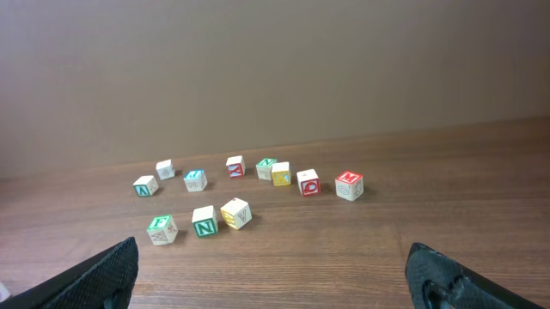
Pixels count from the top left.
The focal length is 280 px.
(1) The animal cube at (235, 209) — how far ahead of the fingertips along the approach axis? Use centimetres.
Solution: ~25.8 cm
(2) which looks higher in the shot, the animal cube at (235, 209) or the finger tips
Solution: the animal cube at (235, 209)
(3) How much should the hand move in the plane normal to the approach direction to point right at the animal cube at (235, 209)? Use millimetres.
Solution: 54 mm left / 168 mm down
